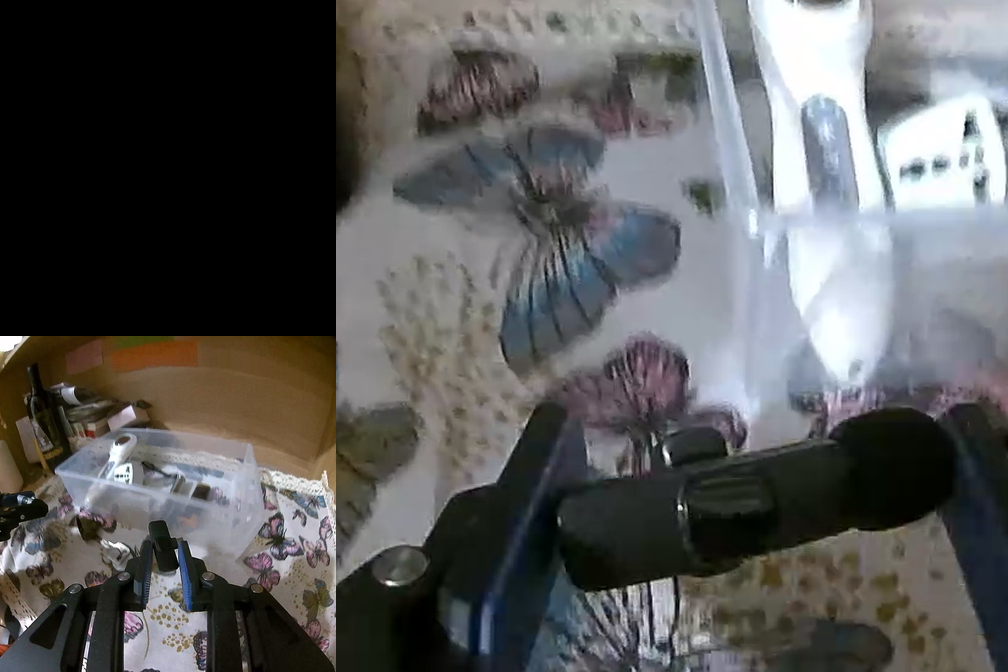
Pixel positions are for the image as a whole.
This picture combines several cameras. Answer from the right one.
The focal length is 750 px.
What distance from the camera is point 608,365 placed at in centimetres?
20.7

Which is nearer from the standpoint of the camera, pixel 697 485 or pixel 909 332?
pixel 697 485

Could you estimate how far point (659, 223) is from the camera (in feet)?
0.781

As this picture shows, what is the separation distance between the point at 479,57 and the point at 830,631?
0.225 metres

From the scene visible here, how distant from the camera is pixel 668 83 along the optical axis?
11.00 inches

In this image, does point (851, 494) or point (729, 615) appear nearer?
point (851, 494)

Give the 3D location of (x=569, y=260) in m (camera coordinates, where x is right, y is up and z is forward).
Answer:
(-0.031, 0.022, 0.227)

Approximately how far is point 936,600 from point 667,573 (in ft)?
0.323

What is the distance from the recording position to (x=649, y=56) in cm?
27.4

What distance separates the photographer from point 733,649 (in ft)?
0.534

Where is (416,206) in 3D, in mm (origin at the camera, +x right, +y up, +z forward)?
(-85, 40, 234)

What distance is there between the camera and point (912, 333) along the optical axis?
18.1 centimetres

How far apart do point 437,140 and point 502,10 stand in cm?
5.5

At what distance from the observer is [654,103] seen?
0.273 m

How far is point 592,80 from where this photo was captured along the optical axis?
27.0cm

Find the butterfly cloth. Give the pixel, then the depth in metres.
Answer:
(566, 249), 0.228 metres

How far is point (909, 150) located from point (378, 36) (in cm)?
19.5

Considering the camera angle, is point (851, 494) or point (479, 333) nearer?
point (851, 494)
